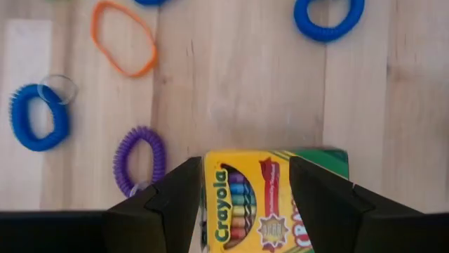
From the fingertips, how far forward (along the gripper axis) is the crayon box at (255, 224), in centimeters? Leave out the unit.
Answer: 2.3
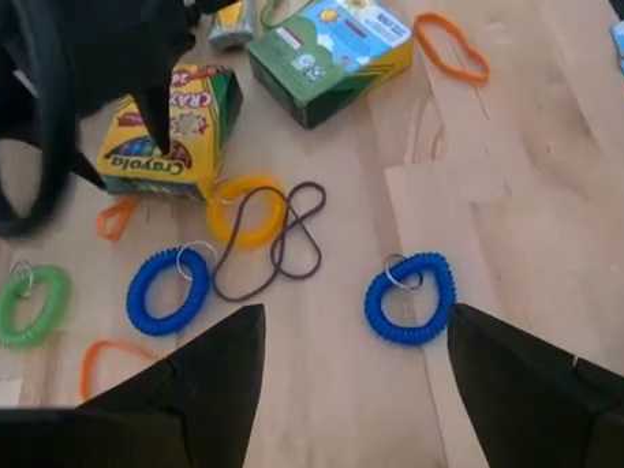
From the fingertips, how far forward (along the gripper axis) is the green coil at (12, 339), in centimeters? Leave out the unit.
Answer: 13.1
